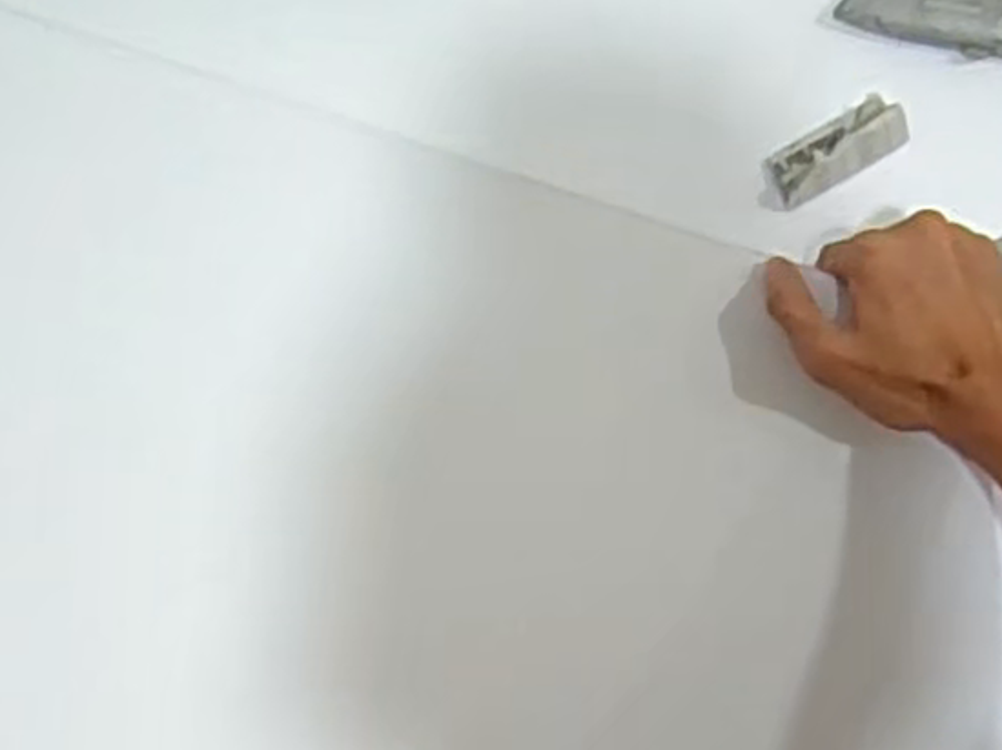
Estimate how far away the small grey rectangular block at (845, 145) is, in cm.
63.8
